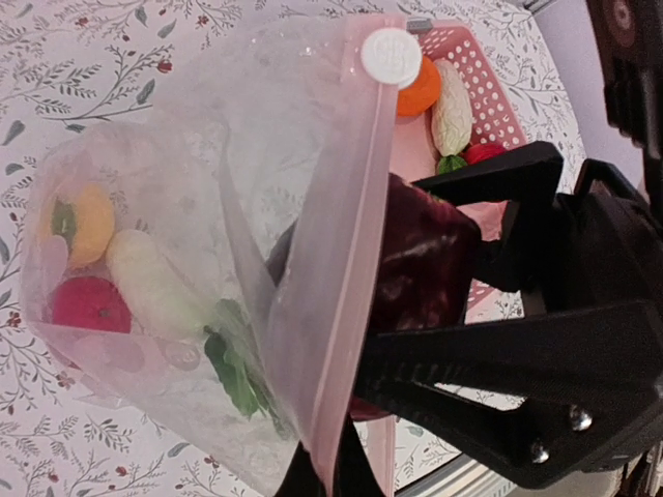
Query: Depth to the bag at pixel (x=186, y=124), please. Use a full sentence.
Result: The bag at pixel (x=186, y=124) has a depth from the camera of 12 inches.
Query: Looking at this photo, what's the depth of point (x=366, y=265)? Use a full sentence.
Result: Along the camera's viewing axis, point (x=366, y=265) is 3 inches out.
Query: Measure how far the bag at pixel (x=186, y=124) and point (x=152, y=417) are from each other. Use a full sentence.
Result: distance from the bag at pixel (x=186, y=124) to point (x=152, y=417) is roughly 11 inches
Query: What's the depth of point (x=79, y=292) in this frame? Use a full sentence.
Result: The scene depth at point (x=79, y=292) is 9 inches.
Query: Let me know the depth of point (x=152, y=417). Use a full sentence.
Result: The z-distance from the camera to point (x=152, y=417) is 11 inches.
